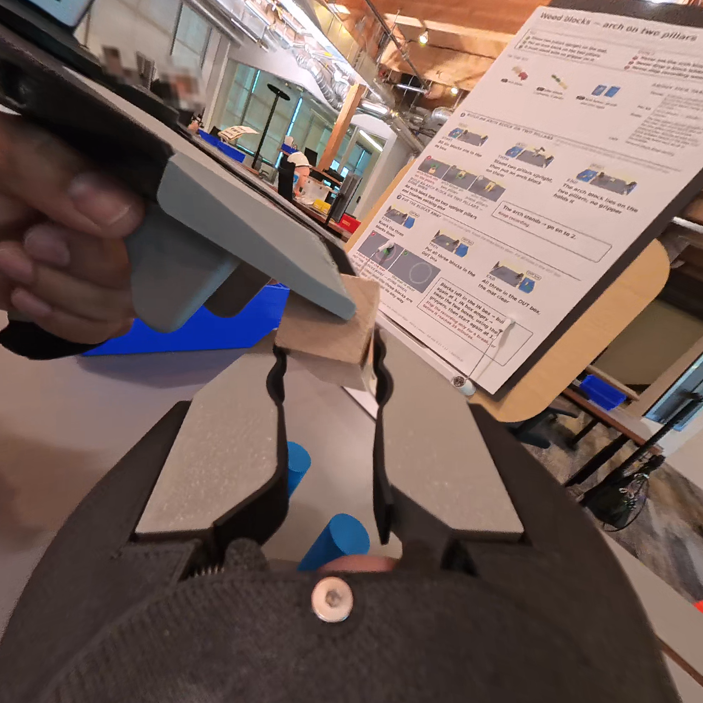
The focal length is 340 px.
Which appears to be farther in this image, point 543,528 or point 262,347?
point 262,347

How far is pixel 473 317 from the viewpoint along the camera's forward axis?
412 mm

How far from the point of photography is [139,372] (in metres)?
0.326

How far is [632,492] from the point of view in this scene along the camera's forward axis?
1902 millimetres

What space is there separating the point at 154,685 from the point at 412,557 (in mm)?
39

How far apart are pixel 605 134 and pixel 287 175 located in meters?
2.826

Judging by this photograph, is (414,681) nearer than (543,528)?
Yes

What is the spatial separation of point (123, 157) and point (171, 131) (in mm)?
30

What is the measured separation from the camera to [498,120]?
0.463 metres

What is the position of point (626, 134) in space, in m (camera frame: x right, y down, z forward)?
(0.290, -0.230, 0.396)

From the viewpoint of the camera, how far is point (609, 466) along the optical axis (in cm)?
361.8

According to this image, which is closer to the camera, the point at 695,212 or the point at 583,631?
the point at 583,631

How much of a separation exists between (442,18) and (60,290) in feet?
18.332

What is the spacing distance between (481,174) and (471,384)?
0.267 m

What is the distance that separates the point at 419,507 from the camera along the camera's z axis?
6.6 cm

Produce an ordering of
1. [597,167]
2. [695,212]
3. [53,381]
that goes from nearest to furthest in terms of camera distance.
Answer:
[53,381], [597,167], [695,212]

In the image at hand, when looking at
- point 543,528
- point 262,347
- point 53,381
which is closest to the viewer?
point 543,528

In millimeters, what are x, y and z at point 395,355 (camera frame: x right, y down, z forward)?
(14, 2, 116)

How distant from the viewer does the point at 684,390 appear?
57.44 inches

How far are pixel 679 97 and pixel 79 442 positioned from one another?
0.645 meters

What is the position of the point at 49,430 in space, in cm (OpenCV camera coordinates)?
(-21.9, 5.7, 23.1)

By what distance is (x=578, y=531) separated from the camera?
64 mm

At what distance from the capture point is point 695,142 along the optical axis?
0.367 meters
